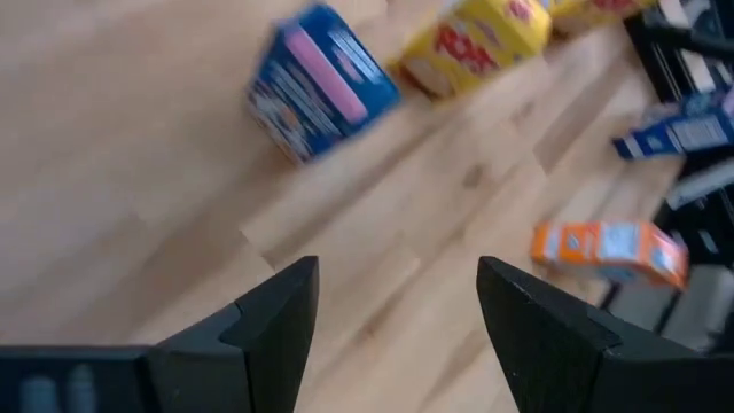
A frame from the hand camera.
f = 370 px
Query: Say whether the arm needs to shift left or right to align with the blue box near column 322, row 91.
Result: Left
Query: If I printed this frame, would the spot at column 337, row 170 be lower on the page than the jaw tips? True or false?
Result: False
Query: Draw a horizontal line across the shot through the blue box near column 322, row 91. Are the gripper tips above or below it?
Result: Below
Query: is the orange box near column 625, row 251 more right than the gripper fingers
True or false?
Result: True
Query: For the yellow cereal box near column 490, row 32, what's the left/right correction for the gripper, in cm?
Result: 8.3 cm right
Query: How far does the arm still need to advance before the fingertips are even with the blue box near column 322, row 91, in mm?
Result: Roughly 116 mm
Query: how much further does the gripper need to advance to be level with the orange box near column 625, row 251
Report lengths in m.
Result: Roughly 0.212 m
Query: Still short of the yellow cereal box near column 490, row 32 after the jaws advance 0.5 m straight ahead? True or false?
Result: False
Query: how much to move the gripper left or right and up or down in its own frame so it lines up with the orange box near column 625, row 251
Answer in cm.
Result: 22.7 cm right / 9.8 cm down
